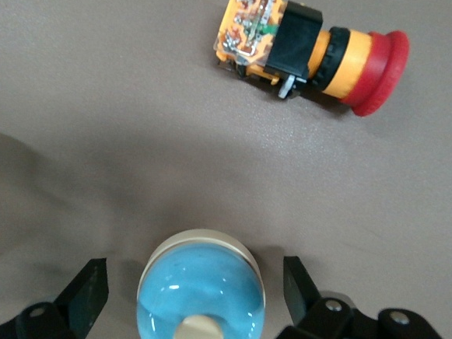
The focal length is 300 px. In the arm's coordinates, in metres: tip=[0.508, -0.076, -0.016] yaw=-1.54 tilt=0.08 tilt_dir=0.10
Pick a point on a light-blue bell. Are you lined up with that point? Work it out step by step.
Light-blue bell: pixel (201, 296)
Where the gripper would land: (195, 263)
Offset right in the picture ≈ 0.005 m
Offset up in the picture ≈ 0.002 m
Picture right, in the arm's axes = (cos(yaw), sin(yaw)) = (cos(-1.54), sin(-1.54)) = (0.031, -1.000)
Picture up, in the arm's axes = (-sin(yaw), cos(yaw)) = (1.000, 0.031)
Move = offset right * picture right + offset up * picture up = 0.005 * (0.031, -1.000) + 0.002 * (1.000, 0.031) = (0.002, -0.005) m
New position = tip + move = (0.508, -0.076) + (0.002, -0.005) = (0.510, -0.081) m
Distance to move = sqrt(0.002^2 + (-0.005)^2) = 0.005 m
Lined up (within 0.02 m)? 0.005 < 0.02, so yes
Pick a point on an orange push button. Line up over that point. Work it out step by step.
Orange push button: pixel (314, 47)
Where the gripper would land: (195, 263)
Offset right in the picture ≈ 0.054 m
Offset up in the picture ≈ 0.104 m
Picture right, in the arm's axes = (cos(yaw), sin(yaw)) = (cos(-1.54), sin(-1.54)) = (0.031, -1.000)
Picture up, in the arm's axes = (-sin(yaw), cos(yaw)) = (1.000, 0.031)
Move = offset right * picture right + offset up * picture up = 0.054 * (0.031, -1.000) + 0.104 * (1.000, 0.031) = (0.106, -0.051) m
New position = tip + move = (0.508, -0.076) + (0.106, -0.051) = (0.614, -0.127) m
Distance to move = sqrt(0.106^2 + (-0.051)^2) = 0.118 m
Lined up already (within 0.02 m)? 0.118 >= 0.02, so no
